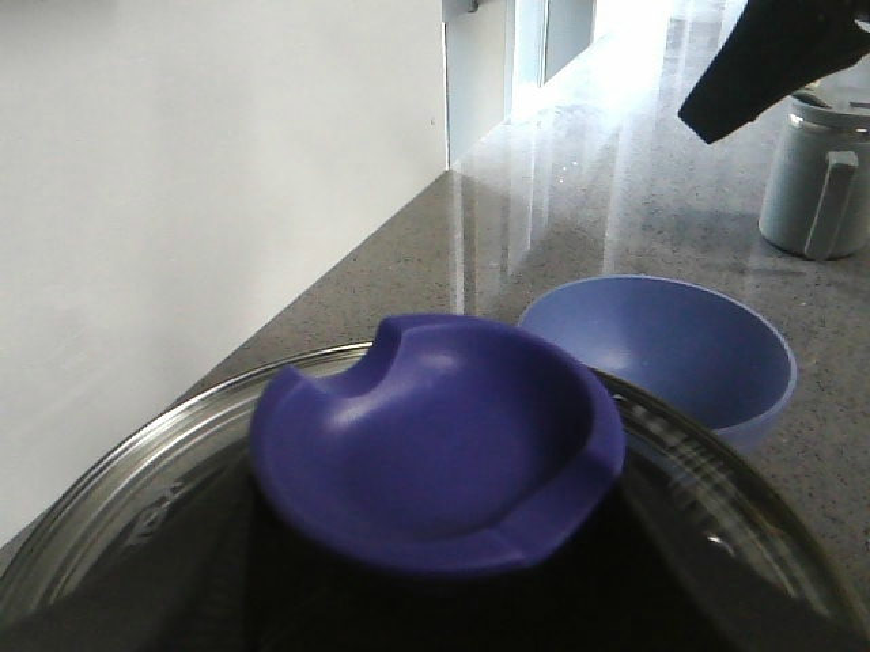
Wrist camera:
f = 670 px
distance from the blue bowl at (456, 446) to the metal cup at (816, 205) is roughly 547 mm
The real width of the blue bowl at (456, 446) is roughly 61 mm.
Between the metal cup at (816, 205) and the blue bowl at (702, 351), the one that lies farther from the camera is the metal cup.
